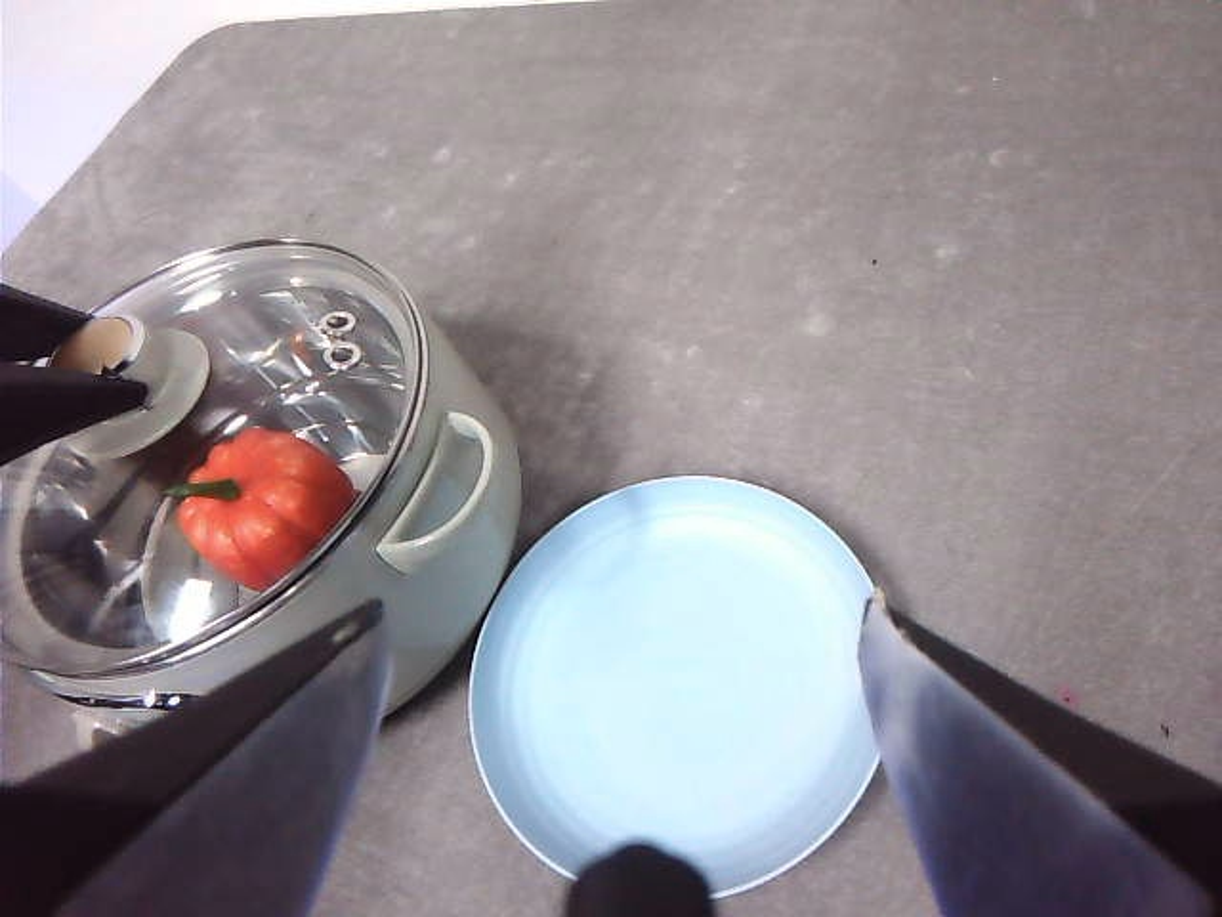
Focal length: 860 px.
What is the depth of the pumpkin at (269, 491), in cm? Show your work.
Actual size ≈ 7.2 cm
Opposite edges: (208, 560), (311, 445)
Apparent size = sqrt((311 - 208)^2 + (560 - 445)^2) = 154 px
Distance = focal length * actual size / apparent size = 860 * 7.2 / 154 = 40.2 cm
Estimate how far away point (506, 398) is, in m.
0.545
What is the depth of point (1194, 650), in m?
0.365
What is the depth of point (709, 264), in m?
0.560
